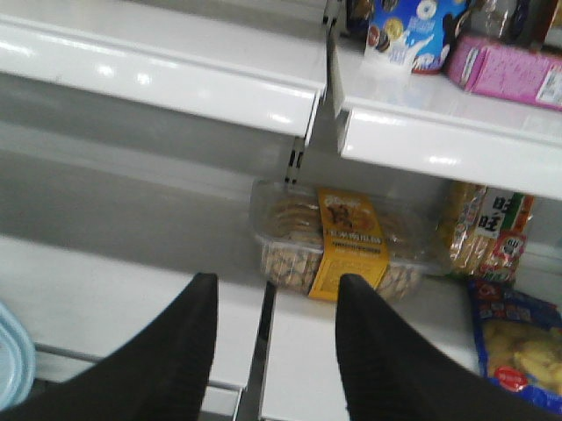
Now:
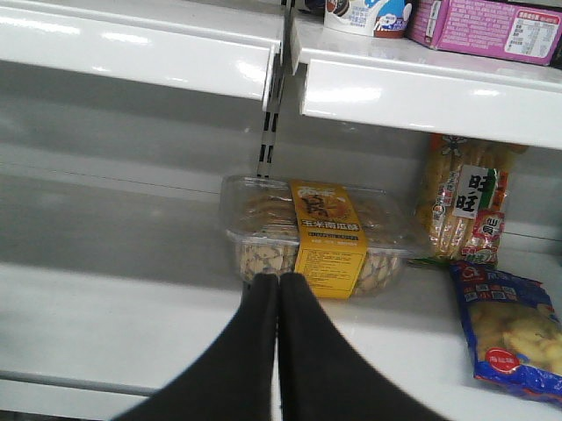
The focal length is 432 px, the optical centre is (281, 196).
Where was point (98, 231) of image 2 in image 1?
[136, 223]
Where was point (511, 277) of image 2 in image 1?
[527, 298]
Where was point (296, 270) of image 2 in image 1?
[317, 275]
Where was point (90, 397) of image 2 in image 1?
hidden
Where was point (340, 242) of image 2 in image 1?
[362, 253]
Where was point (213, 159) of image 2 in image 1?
[245, 160]
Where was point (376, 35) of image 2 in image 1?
[413, 72]
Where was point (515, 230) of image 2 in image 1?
[536, 251]
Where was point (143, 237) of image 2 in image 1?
[176, 231]
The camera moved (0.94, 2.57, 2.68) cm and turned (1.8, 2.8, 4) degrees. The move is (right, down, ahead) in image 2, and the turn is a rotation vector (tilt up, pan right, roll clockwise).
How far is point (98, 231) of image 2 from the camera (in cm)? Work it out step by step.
In image 1: (136, 223)
Lens distortion: small
With the camera's turn undone = (136, 223) rotated by (-1.8, -2.8, -4) degrees = (114, 248)
Shift in y = 248 − 231 = 17 px
Pixels from centre = 248 − 196 = 52 px
Depth = (focal length × move down − pixels from centre × move ahead) ÷ shift = (432 × 2.57 − 52 × 2.68) ÷ 17 = (1110.24 − 139.36) ÷ 17 = 970.88 ÷ 17 = 57.1 cm
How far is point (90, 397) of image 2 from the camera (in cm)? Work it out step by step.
In image 1: hidden, so can't triangulate
Estimated depth ≈ 37.0 cm
